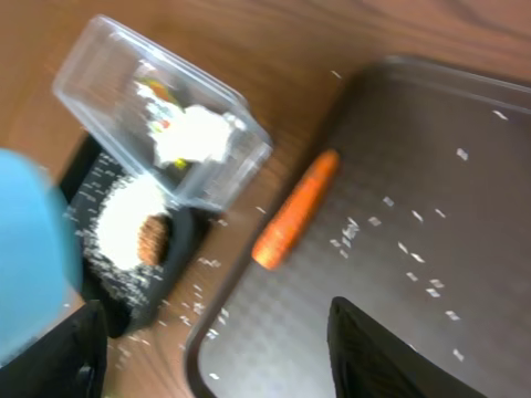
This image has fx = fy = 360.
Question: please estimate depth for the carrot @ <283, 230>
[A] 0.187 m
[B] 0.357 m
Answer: [B] 0.357 m

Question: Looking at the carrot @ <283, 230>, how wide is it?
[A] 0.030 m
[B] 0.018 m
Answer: [A] 0.030 m

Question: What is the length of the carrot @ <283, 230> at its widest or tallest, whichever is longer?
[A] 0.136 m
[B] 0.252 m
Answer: [A] 0.136 m

